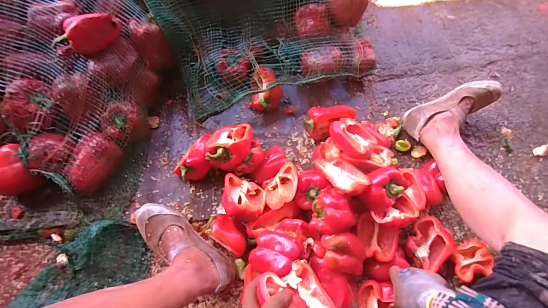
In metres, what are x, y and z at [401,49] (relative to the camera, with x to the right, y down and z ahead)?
(0.381, -0.312, 0.924)

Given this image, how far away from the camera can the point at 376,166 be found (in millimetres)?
661

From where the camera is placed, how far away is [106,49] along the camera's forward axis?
0.663 metres

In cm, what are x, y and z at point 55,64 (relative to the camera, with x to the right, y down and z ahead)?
(-45.3, -18.6, 64.1)

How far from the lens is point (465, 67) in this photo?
0.910 meters

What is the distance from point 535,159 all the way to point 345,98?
1.647ft

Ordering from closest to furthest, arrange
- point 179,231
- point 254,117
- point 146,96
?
point 179,231 → point 146,96 → point 254,117

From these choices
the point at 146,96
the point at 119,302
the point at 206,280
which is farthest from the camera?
the point at 146,96

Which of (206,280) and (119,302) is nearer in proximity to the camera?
(119,302)

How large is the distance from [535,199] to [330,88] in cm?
56.5

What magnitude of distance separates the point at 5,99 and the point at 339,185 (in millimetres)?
696

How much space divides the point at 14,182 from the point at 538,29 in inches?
58.59

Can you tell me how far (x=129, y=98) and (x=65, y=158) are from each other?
177 mm

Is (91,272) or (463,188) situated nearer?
(463,188)

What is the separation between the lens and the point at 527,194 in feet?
2.479

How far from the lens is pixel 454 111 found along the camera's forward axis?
2.418 ft

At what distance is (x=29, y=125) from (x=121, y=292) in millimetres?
437

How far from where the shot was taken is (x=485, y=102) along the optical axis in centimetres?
75.3

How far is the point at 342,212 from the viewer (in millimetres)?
572

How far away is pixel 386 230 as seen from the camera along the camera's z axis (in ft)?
2.094

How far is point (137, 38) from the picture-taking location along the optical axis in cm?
68.3

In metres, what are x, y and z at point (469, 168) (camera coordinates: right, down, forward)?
(0.384, 0.029, 0.605)

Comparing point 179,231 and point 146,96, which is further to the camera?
point 146,96
